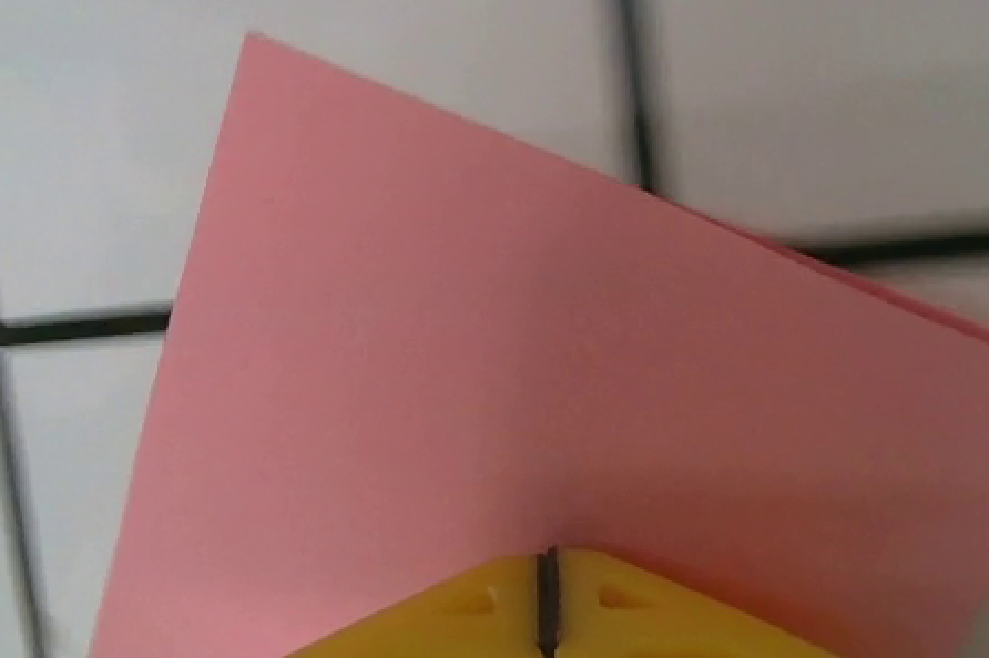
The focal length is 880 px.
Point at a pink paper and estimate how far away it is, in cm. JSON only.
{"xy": [455, 351], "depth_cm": 9.7}
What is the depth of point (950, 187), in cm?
7.7
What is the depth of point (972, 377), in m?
0.077
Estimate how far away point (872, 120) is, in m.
0.079
